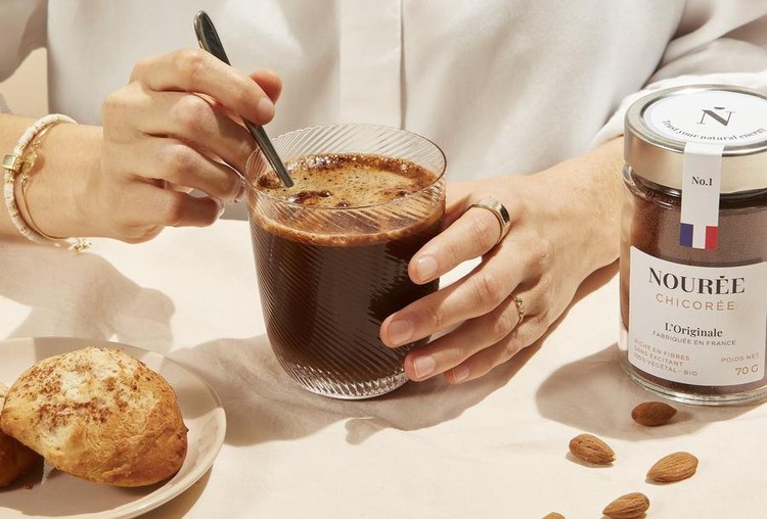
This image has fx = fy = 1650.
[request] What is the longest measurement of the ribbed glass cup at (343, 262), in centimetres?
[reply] 10.7 cm
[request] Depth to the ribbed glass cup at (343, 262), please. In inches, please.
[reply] 24.9 in
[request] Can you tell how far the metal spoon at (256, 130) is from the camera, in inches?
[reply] 26.4 in
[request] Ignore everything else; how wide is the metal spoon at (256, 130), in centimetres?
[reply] 2.3 cm
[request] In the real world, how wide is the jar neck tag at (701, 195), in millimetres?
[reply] 13 mm
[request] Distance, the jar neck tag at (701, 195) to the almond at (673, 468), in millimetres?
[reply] 103 mm
